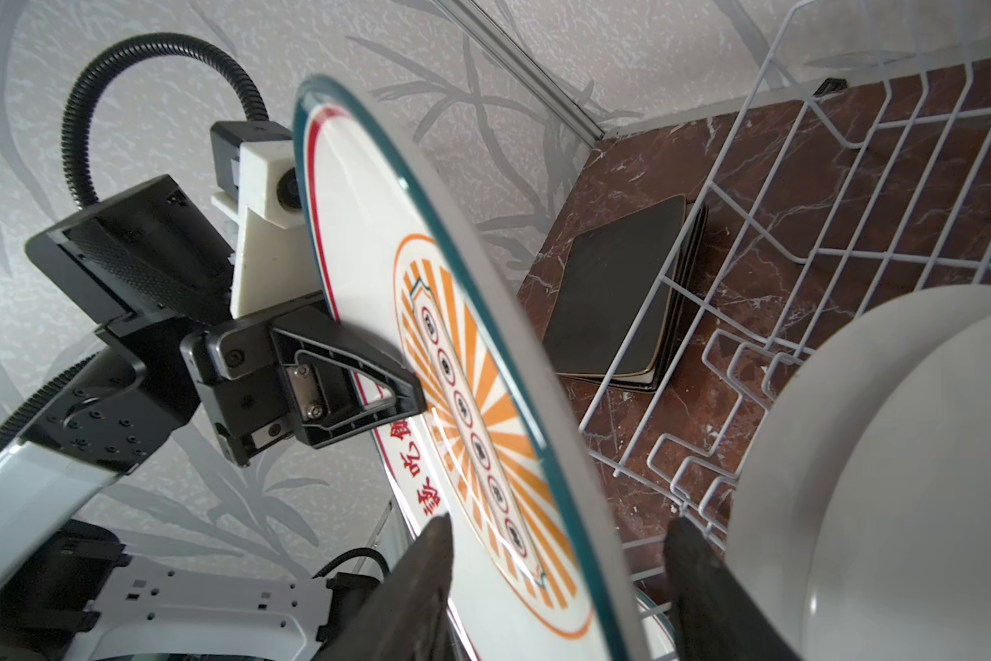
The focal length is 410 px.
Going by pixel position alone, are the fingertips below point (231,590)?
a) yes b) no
b)
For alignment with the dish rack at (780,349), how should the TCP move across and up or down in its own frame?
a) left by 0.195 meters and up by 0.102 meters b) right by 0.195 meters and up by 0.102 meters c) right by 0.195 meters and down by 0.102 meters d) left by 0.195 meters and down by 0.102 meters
c)
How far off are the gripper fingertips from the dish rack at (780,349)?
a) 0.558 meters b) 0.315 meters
b)
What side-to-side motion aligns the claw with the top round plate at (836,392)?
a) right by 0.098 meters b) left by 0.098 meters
a)
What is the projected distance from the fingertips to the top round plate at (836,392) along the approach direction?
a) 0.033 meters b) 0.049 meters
b)
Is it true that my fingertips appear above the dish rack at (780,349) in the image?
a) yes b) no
b)
